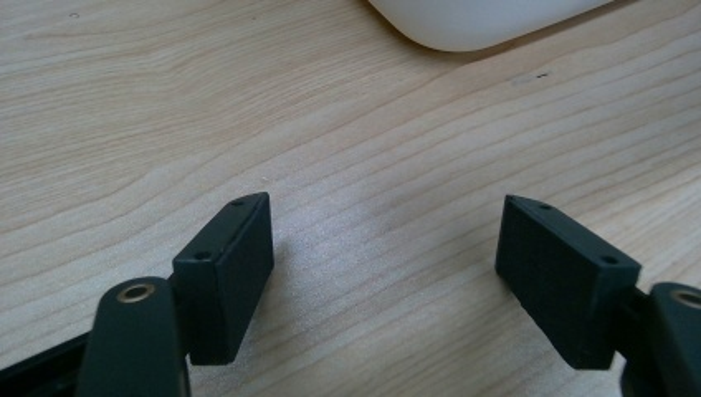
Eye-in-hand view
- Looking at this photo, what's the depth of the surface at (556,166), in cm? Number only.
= 12
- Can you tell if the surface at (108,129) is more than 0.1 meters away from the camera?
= Yes
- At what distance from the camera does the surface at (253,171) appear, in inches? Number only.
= 5
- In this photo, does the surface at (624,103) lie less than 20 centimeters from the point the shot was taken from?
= Yes
